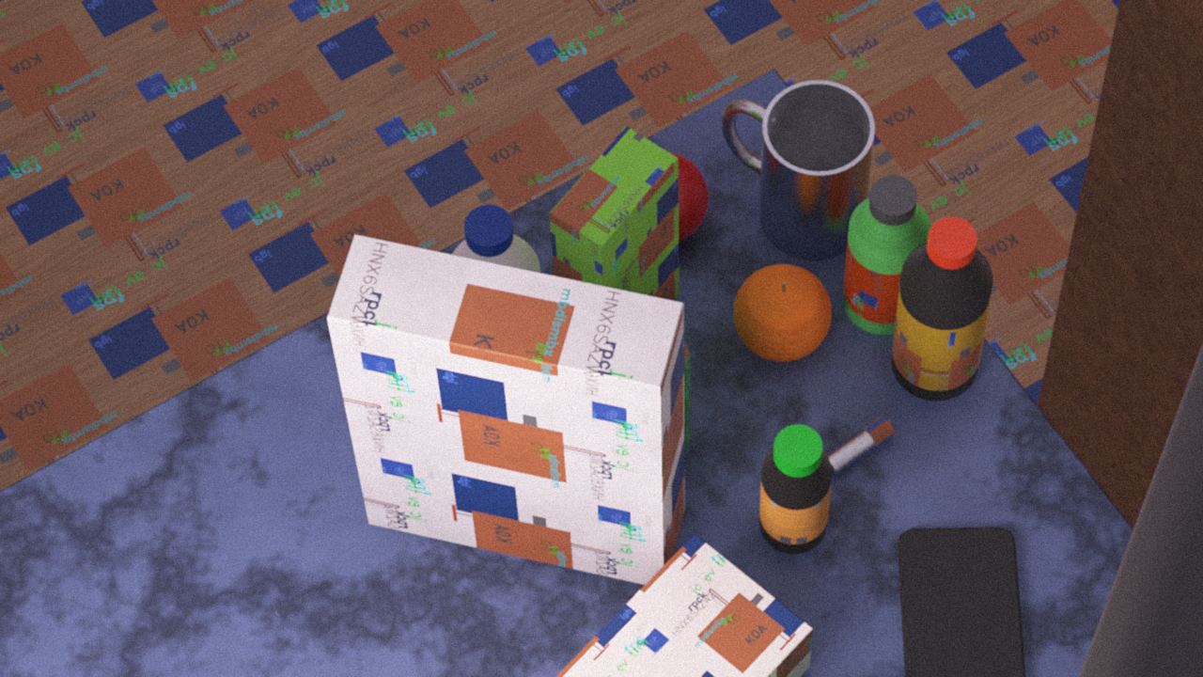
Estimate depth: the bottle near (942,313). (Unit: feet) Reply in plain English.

6.7 ft.

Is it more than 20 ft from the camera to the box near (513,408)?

No

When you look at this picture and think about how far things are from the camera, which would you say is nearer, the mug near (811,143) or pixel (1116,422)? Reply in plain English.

The mug near (811,143) is closer.

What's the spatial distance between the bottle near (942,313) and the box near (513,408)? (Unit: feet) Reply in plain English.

roughly 1.0 ft

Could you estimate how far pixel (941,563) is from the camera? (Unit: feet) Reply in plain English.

It's 6.9 ft away.

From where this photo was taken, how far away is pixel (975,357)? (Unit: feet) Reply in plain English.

Its depth is about 7.0 ft.

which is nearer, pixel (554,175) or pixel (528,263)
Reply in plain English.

Should be pixel (528,263).

